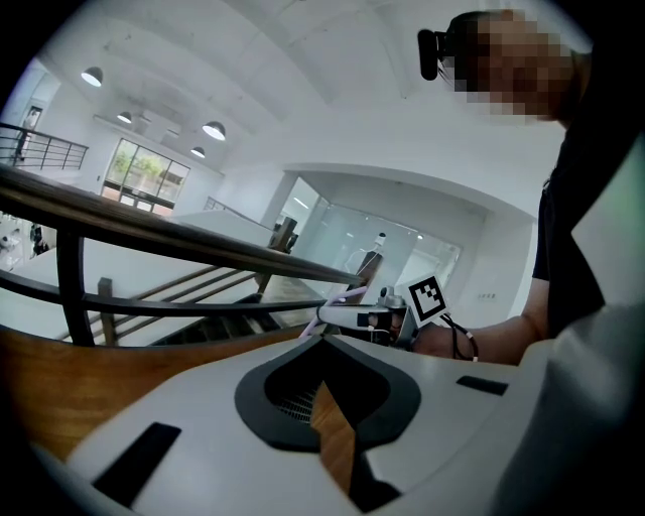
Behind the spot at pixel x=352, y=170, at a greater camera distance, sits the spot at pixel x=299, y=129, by 0.69 metres.
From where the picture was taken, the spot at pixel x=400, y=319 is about 0.19 metres away.
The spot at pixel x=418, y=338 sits 0.19 metres from the camera.
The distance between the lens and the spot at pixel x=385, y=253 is 3.28 metres.
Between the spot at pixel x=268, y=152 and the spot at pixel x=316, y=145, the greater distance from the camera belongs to the spot at pixel x=268, y=152.
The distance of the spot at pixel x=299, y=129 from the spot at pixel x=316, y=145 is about 0.95 metres.
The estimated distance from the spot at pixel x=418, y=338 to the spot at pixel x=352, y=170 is 2.06 metres.
